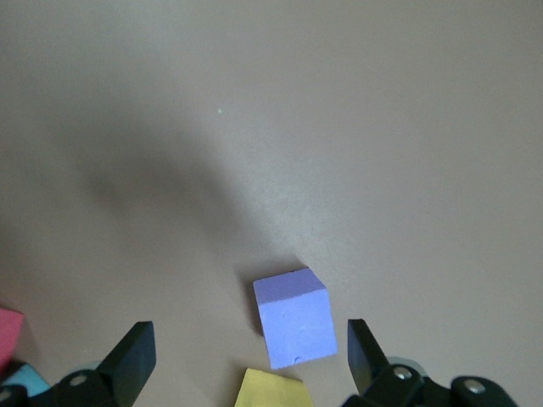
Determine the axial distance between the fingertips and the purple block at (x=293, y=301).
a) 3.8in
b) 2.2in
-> a
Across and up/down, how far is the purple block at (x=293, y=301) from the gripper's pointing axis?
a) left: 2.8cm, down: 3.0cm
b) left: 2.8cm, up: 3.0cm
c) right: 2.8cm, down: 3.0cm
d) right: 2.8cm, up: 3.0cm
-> c
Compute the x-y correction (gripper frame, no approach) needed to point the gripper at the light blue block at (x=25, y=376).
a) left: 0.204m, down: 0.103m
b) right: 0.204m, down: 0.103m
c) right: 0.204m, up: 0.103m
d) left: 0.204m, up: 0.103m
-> a
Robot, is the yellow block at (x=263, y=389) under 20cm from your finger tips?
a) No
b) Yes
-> b
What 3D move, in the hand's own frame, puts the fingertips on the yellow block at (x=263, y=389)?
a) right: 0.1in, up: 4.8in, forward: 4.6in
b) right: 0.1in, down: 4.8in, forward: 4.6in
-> b
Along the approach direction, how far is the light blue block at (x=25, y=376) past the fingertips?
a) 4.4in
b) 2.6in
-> a
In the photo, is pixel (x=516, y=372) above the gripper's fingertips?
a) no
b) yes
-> a
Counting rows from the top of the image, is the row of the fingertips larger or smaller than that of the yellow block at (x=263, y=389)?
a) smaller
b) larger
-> a
